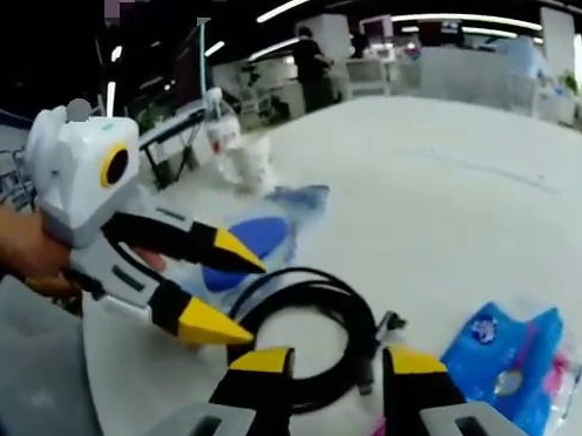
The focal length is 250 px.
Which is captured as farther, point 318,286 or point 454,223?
point 454,223

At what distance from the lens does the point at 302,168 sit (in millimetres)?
421

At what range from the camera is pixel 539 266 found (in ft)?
0.45

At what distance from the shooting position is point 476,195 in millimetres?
243

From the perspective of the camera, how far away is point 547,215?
17.6cm

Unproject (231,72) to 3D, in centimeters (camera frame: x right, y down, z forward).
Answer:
(-147.2, -331.9, 487.7)

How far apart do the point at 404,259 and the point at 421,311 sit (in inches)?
2.20

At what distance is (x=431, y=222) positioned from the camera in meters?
0.23

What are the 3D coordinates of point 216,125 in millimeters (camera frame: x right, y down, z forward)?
(-132, -158, 396)

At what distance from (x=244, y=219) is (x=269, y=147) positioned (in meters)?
0.12

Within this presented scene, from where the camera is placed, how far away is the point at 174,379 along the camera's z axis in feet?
0.52

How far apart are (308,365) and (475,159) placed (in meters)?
0.39

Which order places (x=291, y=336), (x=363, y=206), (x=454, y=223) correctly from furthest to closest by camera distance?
1. (x=363, y=206)
2. (x=454, y=223)
3. (x=291, y=336)

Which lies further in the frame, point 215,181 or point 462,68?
point 462,68

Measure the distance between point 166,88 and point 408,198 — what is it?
19.125 feet

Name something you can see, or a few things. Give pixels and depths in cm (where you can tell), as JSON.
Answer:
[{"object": "cup", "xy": [248, 164], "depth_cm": 35.9}, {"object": "tissue pack", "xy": [513, 360], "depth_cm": 8.2}, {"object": "cable", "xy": [359, 326]}, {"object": "bottle", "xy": [222, 130], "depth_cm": 39.6}, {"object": "wipes pack", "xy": [262, 236], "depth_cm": 26.9}]

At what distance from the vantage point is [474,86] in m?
0.78

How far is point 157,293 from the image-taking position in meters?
0.13
